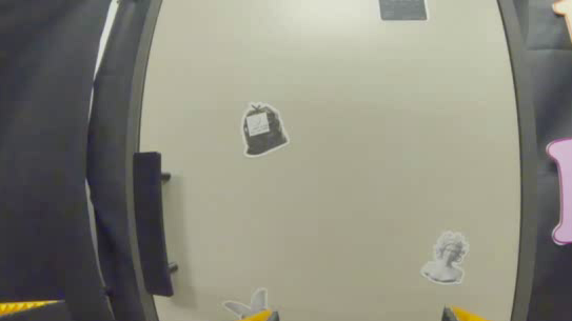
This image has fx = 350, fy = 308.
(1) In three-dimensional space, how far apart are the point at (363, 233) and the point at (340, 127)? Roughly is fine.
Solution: 10 centimeters.
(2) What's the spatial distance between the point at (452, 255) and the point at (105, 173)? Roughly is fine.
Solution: 99 centimeters.
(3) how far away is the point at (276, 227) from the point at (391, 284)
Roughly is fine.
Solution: 12 centimeters.
